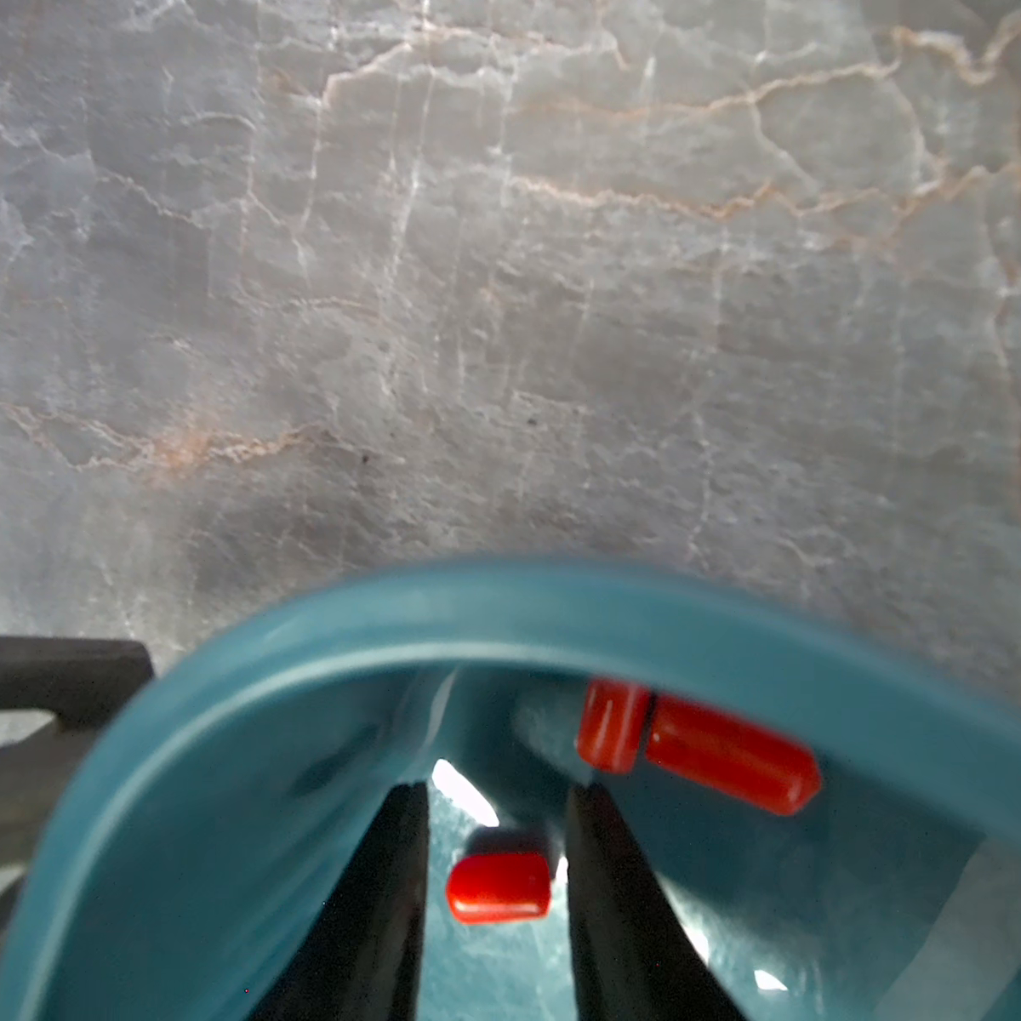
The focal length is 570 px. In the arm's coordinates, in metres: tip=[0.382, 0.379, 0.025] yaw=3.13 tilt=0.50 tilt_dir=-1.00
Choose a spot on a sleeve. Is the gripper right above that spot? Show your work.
Sleeve: pixel (499, 887)
Going straight down, the gripper lands at: (510, 788)
Offset right in the image ≈ -0.001 m
Offset up in the image ≈ -0.015 m
Image right, in the arm's axes = (cos(yaw), sin(yaw)) = (cos(3.13), sin(3.13)) = (-1.000, 0.012)
Image up, in the arm's axes = (-sin(yaw), cos(yaw)) = (-0.012, -1.000)
Move = offset right × image right + offset up × image up = -0.001 × (-1.000, 0.012) + (-0.015) × (-0.012, -1.000) = (0.001, 0.015) m
New position = tip + move = (0.382, 0.379) + (0.001, 0.015) = (0.383, 0.394) m
Distance to move = √(0.001² + 0.015²) = 0.015 m
Lined up (within 0.02 m)? 0.015 < 0.02, so yes
